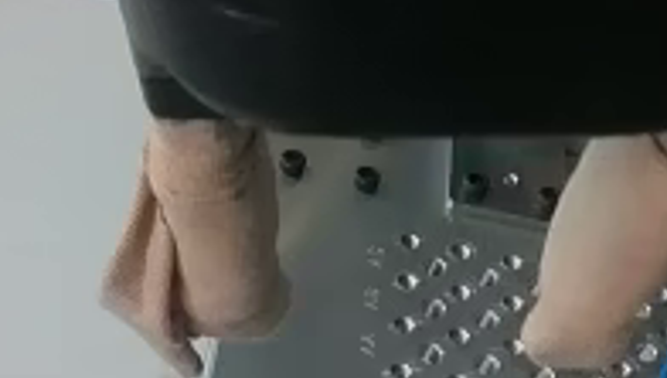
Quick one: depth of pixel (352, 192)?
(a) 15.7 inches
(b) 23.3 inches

(a) 15.7 inches

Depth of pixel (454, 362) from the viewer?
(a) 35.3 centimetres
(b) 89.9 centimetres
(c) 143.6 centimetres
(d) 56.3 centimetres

(a) 35.3 centimetres

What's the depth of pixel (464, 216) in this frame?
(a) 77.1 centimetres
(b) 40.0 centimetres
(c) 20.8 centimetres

(b) 40.0 centimetres

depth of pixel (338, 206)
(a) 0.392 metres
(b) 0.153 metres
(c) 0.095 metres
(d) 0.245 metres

(a) 0.392 metres

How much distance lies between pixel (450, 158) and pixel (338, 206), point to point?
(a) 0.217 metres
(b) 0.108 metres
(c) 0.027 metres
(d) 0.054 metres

(d) 0.054 metres

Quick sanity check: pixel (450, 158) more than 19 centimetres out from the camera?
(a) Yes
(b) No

(a) Yes

